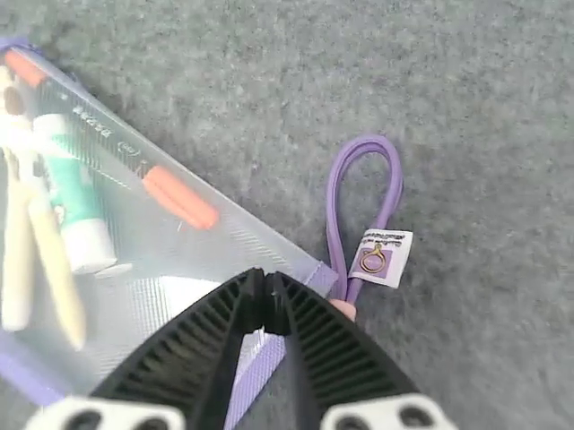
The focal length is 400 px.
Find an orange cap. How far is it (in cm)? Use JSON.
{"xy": [168, 190], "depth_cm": 20.8}
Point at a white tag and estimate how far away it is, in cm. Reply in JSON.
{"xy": [381, 255], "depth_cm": 18.9}
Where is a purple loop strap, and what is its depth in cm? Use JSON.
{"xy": [345, 290], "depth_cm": 19.2}
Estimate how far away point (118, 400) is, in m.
0.075
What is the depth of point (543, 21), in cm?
26.1
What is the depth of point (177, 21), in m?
0.250
